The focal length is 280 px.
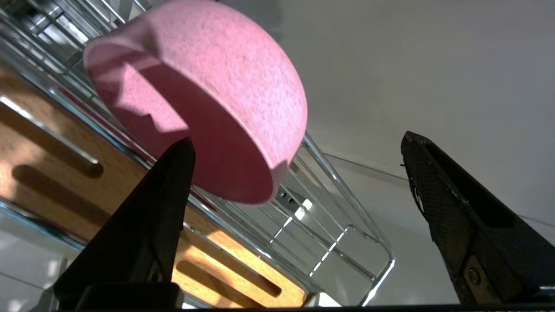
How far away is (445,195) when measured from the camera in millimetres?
83

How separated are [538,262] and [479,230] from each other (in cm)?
1.2

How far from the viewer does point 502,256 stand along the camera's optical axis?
0.063 meters

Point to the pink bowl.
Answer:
[204,99]

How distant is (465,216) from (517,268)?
17 millimetres

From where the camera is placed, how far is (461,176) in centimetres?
8.6

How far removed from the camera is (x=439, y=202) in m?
0.088

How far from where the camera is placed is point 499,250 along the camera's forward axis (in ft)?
0.209

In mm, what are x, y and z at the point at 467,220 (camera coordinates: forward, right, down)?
(73, 51, 16)

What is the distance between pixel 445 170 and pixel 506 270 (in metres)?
0.036

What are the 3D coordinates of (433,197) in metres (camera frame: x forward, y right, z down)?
(0.092, 0.052, 0.012)

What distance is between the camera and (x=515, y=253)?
0.206 feet

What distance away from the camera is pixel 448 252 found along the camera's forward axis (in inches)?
3.32

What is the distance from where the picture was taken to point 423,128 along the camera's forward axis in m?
0.297

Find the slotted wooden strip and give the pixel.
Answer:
(56,173)
